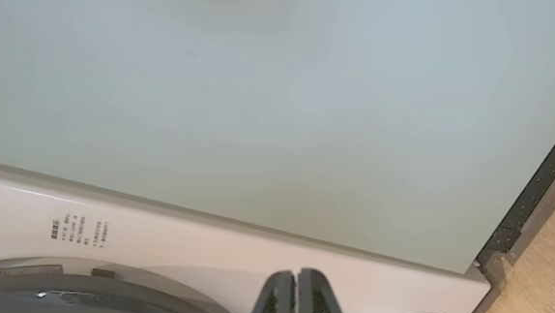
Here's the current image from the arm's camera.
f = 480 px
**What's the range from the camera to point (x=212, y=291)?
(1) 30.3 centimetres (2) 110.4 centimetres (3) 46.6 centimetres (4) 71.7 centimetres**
3

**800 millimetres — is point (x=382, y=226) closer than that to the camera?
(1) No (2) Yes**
2

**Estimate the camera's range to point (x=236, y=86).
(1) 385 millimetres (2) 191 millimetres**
1

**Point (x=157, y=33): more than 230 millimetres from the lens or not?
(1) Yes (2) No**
1

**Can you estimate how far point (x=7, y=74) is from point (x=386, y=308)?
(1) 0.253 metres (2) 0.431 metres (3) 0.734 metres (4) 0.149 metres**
2

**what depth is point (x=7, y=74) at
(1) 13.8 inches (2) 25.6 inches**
1

